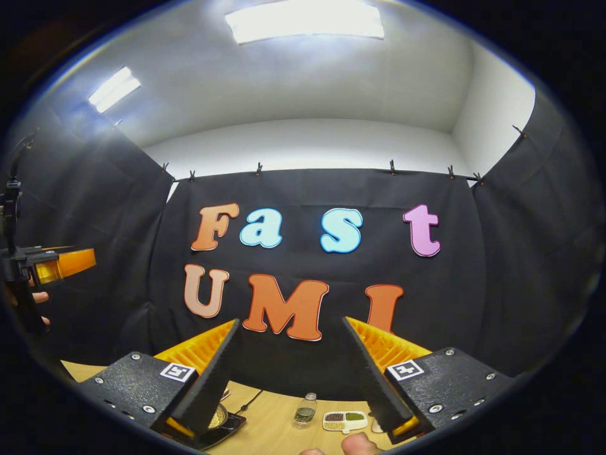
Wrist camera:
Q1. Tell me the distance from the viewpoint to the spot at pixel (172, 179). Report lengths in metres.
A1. The spot at pixel (172, 179) has a depth from the camera of 1.29 metres.

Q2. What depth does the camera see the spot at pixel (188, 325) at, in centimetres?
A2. The depth of the spot at pixel (188, 325) is 80 centimetres.

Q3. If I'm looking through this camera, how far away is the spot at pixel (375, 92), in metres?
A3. Measured from the camera, the spot at pixel (375, 92) is 1.69 metres away.

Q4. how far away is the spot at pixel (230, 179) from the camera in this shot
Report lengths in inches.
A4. The camera sees the spot at pixel (230, 179) at a depth of 45 inches.

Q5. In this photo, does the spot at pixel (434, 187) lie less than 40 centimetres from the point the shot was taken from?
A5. No

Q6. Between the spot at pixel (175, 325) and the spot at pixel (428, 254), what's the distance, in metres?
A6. Between the spot at pixel (175, 325) and the spot at pixel (428, 254), the distance is 1.33 metres.

